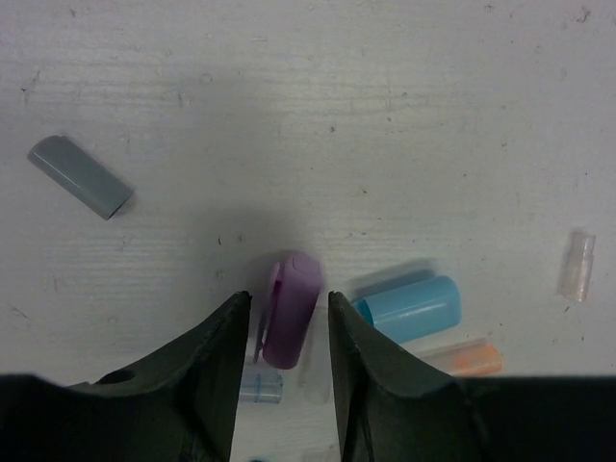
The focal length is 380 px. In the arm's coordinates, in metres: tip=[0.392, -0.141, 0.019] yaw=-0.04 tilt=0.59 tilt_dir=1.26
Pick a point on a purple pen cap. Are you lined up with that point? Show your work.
Purple pen cap: at (295, 288)
Spot straight below the gripper: (293, 295)
Gap right in the picture ≈ 0.000 m
Gap up in the picture ≈ 0.008 m
Picture right, in the arm's axes = (cos(yaw), sin(yaw)) = (cos(-0.04), sin(-0.04)) = (0.999, -0.040)
Picture up, in the arm's axes = (-sin(yaw), cos(yaw)) = (0.040, 0.999)
Move = gap right × picture right + gap up × picture up = 0.000 × (0.999, -0.040) + 0.008 × (0.040, 0.999) = (0.000, 0.008) m
New position = tip + move = (0.392, -0.141) + (0.000, 0.008) = (0.392, -0.133) m
Length of the move = √(0.000² + 0.008²) = 0.008 m
Lined up (within 0.02 m)? 0.008 < 0.02, so yes
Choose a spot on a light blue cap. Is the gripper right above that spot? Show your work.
Light blue cap: at (409, 312)
Spot straight below the gripper: (293, 295)
Gap right in the picture ≈ 0.047 m
Gap up in the picture ≈ -0.008 m
Picture right, in the arm's axes = (cos(yaw), sin(yaw)) = (cos(-0.04), sin(-0.04)) = (0.999, -0.040)
Picture up, in the arm's axes = (-sin(yaw), cos(yaw)) = (0.040, 0.999)
Move = gap right × picture right + gap up × picture up = 0.047 × (0.999, -0.040) + (-0.008) × (0.040, 0.999) = (0.047, -0.010) m
New position = tip + move = (0.392, -0.141) + (0.047, -0.010) = (0.439, -0.151) m
Length of the move = √(0.047² + (-0.010)²) = 0.048 m
Lined up (within 0.02 m)? 0.048 ≥ 0.02, so no
